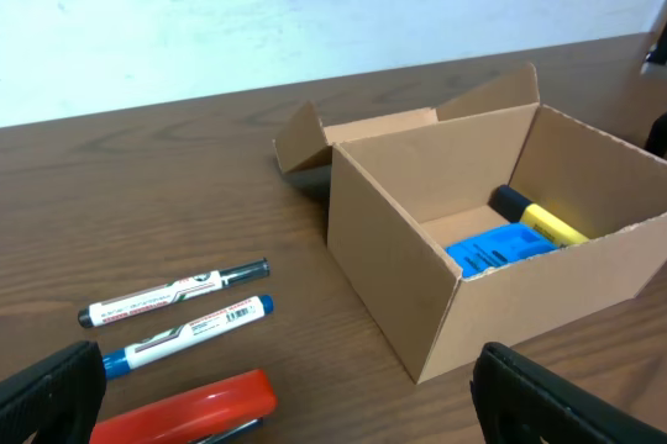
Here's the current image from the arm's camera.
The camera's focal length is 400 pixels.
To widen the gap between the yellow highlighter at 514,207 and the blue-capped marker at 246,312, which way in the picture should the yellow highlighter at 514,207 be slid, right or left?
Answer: Right
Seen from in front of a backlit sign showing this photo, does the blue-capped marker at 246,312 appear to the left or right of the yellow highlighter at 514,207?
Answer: Left
